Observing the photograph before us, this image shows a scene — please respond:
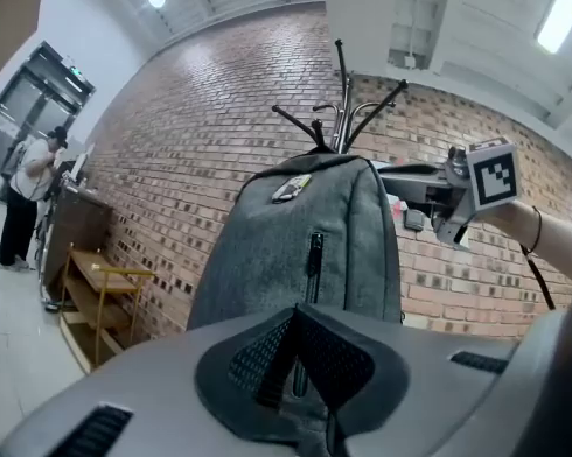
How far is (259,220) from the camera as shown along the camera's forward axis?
0.709ft

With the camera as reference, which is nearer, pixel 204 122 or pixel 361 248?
pixel 361 248

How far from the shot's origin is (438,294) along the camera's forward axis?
0.567 m

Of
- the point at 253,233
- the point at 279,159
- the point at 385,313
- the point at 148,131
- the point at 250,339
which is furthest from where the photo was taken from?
the point at 148,131

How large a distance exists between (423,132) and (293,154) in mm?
743

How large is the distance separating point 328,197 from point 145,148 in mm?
1821

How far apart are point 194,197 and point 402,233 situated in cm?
109.7

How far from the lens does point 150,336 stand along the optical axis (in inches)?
32.63

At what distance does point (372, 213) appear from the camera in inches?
7.44

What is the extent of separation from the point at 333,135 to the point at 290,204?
0.982ft

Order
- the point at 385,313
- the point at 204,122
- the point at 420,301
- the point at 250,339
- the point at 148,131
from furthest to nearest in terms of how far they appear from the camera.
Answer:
1. the point at 148,131
2. the point at 204,122
3. the point at 420,301
4. the point at 385,313
5. the point at 250,339

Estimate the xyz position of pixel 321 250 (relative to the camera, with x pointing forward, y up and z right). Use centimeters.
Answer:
(18.2, -2.3, 3.7)

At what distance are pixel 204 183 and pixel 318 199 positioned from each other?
960mm

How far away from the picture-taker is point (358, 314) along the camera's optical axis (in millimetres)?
153

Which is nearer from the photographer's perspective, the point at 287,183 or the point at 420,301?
the point at 287,183

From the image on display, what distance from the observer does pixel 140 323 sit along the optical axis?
34.04 inches

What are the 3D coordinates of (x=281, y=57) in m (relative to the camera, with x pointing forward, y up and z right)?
(1.170, 1.507, -0.050)

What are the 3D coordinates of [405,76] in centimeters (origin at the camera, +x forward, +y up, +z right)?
(81.8, 104.7, 81.8)

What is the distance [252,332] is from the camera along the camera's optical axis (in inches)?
3.00

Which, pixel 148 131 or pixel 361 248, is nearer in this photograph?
pixel 361 248

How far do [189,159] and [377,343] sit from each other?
1.320 metres

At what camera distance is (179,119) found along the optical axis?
1.233 m

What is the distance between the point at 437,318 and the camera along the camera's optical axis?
54.5cm
